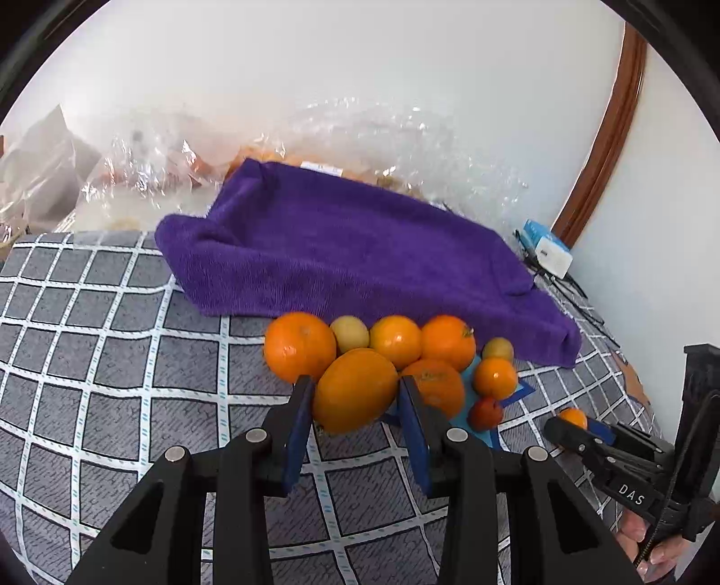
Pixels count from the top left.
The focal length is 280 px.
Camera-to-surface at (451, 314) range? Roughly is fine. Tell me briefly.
Somewhere near 19 centimetres.
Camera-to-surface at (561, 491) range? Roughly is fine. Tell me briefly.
Somewhere near 5 centimetres.
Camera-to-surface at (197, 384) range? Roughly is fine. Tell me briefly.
Somewhere near 12 centimetres.
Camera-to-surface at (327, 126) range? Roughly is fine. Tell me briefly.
Somewhere near 33 centimetres.
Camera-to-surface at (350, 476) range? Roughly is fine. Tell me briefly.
Somewhere near 12 centimetres.
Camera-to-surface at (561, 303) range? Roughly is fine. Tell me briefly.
Somewhere near 36 centimetres.
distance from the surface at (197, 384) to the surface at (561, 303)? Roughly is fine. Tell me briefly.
Just about 48 centimetres.
